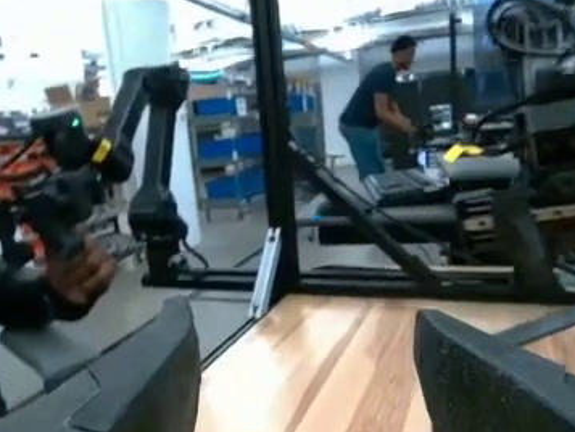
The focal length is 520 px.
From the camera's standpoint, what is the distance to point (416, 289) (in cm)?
74.2

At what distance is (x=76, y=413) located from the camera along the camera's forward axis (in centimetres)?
6.1

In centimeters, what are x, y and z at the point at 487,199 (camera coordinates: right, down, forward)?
(17.5, -1.4, 46.6)

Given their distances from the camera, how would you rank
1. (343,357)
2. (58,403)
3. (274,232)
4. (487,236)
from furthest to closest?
(274,232)
(343,357)
(487,236)
(58,403)

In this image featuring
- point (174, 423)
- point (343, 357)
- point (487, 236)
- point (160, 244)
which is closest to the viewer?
point (174, 423)

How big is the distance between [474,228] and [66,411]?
0.46 meters

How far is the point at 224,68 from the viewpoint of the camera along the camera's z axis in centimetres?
441.2

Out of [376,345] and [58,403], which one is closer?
[58,403]

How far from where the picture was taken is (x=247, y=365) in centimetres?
55.2

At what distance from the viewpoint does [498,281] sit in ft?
2.46

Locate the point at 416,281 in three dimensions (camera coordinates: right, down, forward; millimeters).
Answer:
(186, 95, 763)

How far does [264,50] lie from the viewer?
0.77m

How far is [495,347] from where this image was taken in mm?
85

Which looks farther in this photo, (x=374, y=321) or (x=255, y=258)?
(x=255, y=258)

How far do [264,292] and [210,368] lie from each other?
198mm

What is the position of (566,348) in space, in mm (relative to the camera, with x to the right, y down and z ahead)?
(280, 134, 530)

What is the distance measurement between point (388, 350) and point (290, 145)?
362mm

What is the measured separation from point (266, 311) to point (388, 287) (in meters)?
0.18

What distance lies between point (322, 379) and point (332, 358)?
4.3 cm

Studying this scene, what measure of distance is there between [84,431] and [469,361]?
57mm

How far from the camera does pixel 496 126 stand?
0.48 m

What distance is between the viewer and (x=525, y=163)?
455mm

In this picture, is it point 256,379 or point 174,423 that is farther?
point 256,379
